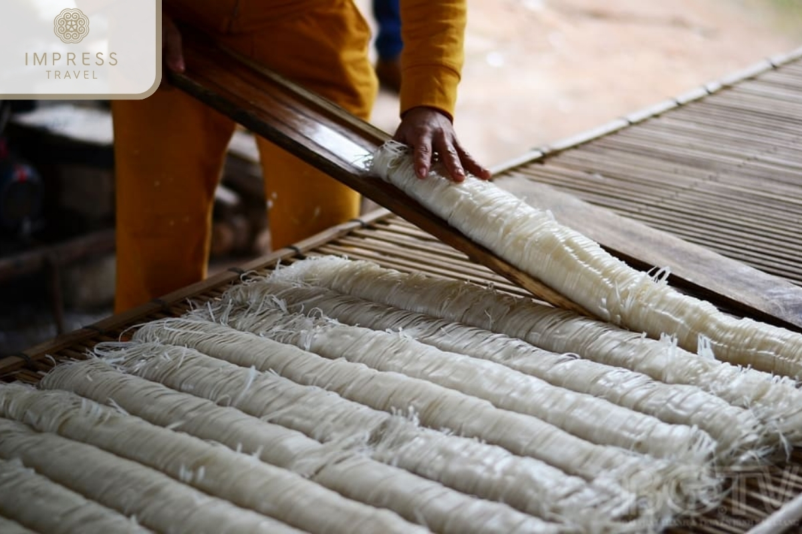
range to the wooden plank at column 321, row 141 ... 1.89m.
